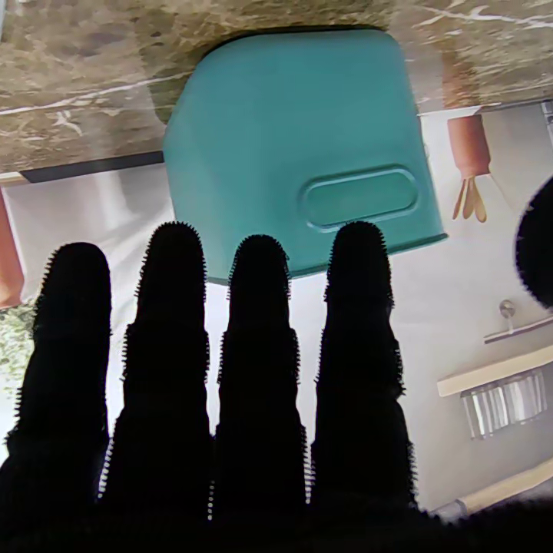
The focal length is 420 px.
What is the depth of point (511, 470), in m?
0.723
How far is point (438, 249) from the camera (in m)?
0.695
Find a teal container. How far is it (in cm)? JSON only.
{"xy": [296, 160], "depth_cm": 24.6}
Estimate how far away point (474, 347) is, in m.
0.704
